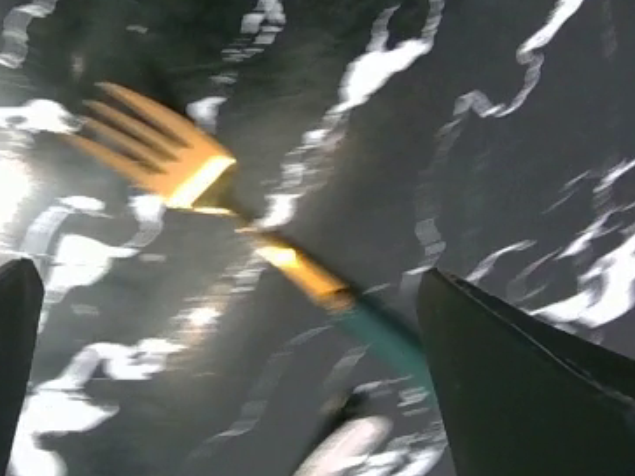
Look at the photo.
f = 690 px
- Determine whether point x=606, y=88 is located at a distance greater than 40 cm from the camera.
a. Yes
b. No
- b. No
- Point x=579, y=181: more than 50 cm from the lens or not?
a. Yes
b. No
- b. No
- How far from the camera would you say point x=459, y=368 is?
a. 23.2 cm
b. 12.7 cm
- b. 12.7 cm
- Is point x=214, y=121 out past 10 cm from the camera?
a. No
b. Yes
- b. Yes
- Which is closer to where the photo was taken from, point x=275, y=112 or point x=296, y=461?
a. point x=296, y=461
b. point x=275, y=112
- b. point x=275, y=112
- how far away is point x=476, y=198 from the camera in this shot
a. 132.3 cm
b. 23.6 cm
c. 74.5 cm
d. 41.9 cm
- b. 23.6 cm
